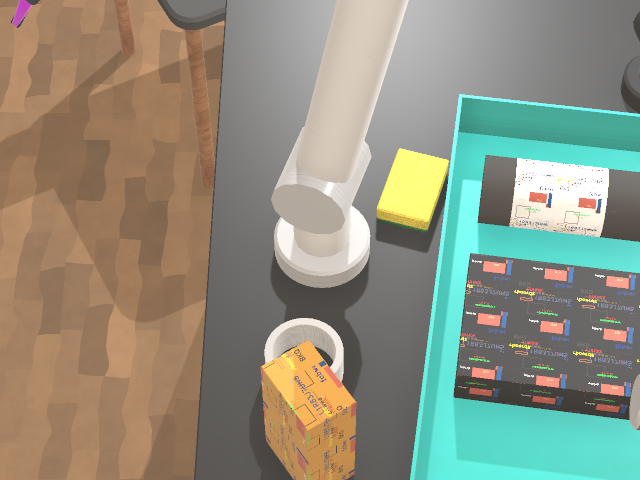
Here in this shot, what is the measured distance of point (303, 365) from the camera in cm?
164.0

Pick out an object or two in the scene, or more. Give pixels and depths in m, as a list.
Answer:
- sponge (412, 190): 1.960 m

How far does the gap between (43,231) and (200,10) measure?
572mm

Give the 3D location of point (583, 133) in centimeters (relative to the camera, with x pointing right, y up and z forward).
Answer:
(35.1, 14.2, 201.1)

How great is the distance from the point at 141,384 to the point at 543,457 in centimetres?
102.3

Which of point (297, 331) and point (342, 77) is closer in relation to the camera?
point (342, 77)

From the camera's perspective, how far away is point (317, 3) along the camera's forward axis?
2190mm

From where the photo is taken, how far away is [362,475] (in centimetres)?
175.5

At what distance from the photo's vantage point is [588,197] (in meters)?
1.880

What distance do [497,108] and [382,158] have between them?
6.56 inches

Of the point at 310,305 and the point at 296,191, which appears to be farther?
the point at 310,305

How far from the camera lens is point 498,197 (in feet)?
6.204

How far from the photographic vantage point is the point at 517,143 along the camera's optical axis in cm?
203.4

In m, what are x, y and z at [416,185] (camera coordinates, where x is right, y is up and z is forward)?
(0.125, 0.071, 1.964)

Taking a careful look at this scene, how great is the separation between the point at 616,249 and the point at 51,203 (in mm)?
1268

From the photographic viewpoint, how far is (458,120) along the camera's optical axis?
1.965 m

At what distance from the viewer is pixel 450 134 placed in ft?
6.719
